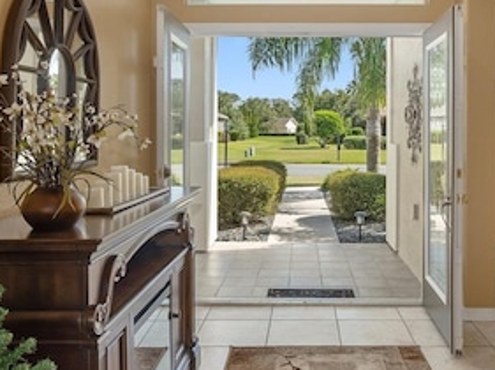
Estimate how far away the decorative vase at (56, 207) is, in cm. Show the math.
Edges: (19, 210), (85, 210)
Real size: about 21.5 cm
Apparent size = 85 - 19 = 66 px
Focal length: about 590 px
Depth = focal length * real size / apparent size = 590 * 21.5 / 66 = 192.2 cm
